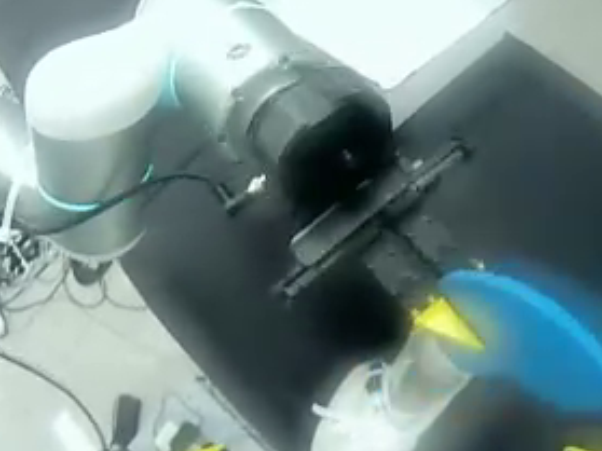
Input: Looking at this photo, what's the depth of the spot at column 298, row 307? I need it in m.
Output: Depth: 0.564 m.
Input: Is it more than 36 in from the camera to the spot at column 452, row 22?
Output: nope
